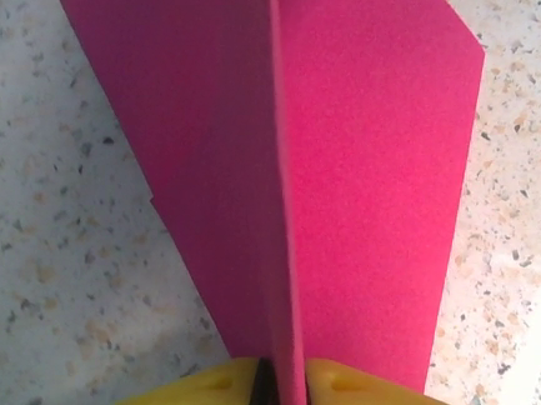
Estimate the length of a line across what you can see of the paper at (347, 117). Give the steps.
Physical size ≈ 9.4 cm
Edges: (156, 209), (481, 54)
Size in pixels = √((481 - 156)² + (209 - 54)²) = 360 px
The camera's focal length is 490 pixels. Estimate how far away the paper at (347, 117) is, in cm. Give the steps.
Distance = focal length · physical size / size in pixels = 490 · 9.4 / 360 = 12.8 cm
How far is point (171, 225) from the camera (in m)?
0.113
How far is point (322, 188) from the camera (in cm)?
11.4
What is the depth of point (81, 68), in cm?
12.4
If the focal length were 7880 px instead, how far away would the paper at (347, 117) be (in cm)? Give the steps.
Distance = focal length · physical size / size in pixels = 7880 · 9.4 / 360 = 205.8 cm
